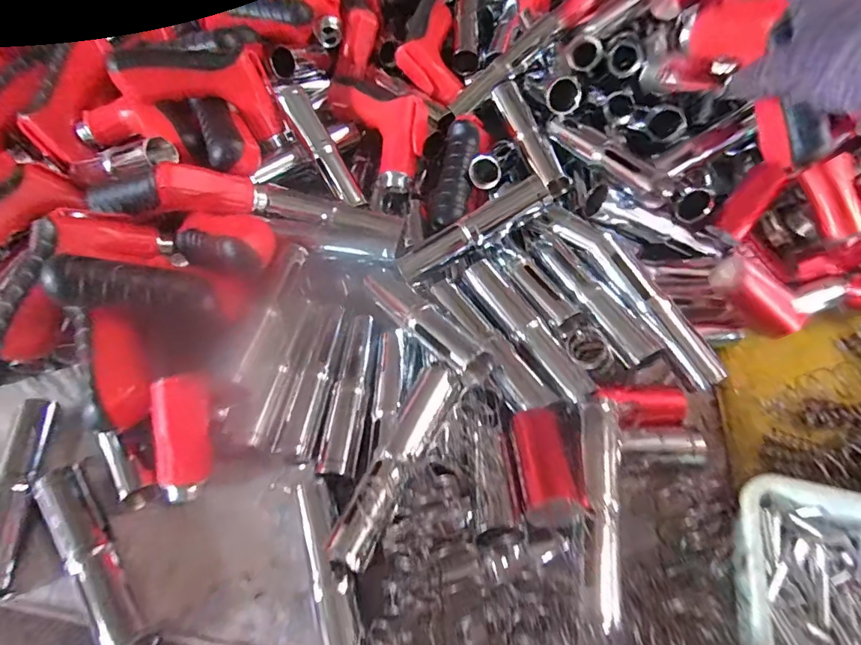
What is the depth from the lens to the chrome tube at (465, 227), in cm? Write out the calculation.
Edge pixels: (399, 272), (546, 186)
Actual span across the view ≈ 12.8 cm
Span in pixels = √((546 - 399)² + (272 - 186)²) = 170 px
Focal length ≈ 510 px
Depth = focal length · actual span / span in pixels = 510 · 12.8 / 170 = 38.4 cm
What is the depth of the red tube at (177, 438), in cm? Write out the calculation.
Edge pixels: (179, 375), (184, 501)
Actual span across the view ≈ 8.1 cm
Span in pixels = √((184 - 179)² + (501 - 375)²) = 126 px
Depth = focal length · actual span / span in pixels = 510 · 8.1 / 126 = 32.8 cm
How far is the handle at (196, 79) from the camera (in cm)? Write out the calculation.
Edge pixels: (107, 61), (284, 123)
Actual span across the view ≈ 15.9 cm
Span in pixels = √((284 - 107)² + (123 - 61)²) = 188 px
Depth = focal length · actual span / span in pixels = 510 · 15.9 / 188 = 43.1 cm
